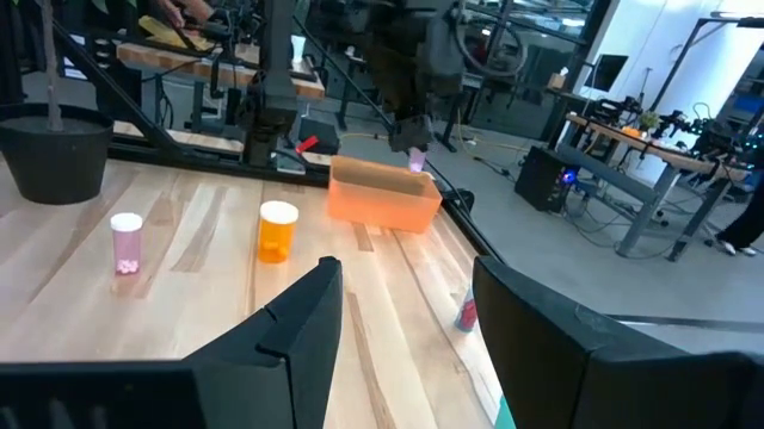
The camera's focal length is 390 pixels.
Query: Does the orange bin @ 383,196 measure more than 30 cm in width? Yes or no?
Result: no
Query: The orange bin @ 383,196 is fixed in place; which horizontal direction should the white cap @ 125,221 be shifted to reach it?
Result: right
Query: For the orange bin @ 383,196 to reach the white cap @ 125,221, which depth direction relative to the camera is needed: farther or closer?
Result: closer
